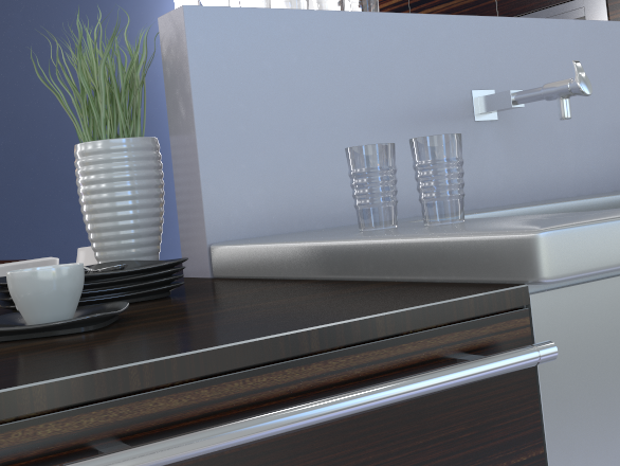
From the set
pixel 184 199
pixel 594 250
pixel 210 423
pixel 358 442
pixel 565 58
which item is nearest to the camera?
pixel 210 423

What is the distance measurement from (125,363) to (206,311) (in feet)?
1.00

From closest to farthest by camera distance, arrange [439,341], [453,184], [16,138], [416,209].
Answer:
1. [439,341]
2. [453,184]
3. [416,209]
4. [16,138]

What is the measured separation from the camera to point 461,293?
92 centimetres

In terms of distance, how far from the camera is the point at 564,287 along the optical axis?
974mm

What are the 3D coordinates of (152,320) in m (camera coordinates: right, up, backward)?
(-0.16, -0.09, -1.00)

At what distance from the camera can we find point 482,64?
6.16ft

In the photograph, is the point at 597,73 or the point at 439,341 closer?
the point at 439,341

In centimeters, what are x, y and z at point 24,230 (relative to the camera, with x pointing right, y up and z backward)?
(-231, 3, -774)

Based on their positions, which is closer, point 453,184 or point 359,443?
point 359,443

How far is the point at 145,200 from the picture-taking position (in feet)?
5.32

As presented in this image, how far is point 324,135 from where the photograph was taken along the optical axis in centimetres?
166

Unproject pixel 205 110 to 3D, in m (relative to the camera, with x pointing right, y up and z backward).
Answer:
(-0.17, 0.20, -1.54)

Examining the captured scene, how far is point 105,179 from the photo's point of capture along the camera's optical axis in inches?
62.8

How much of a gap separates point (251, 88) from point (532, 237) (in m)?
0.77

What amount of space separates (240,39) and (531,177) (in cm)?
72

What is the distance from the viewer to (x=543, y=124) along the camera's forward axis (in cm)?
197

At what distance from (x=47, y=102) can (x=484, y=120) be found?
6562 mm

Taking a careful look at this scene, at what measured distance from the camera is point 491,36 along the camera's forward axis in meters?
1.89

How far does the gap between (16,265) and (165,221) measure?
3508 mm

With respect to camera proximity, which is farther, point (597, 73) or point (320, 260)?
point (597, 73)

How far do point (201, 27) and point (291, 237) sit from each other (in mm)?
410

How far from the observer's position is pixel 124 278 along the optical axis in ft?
3.93
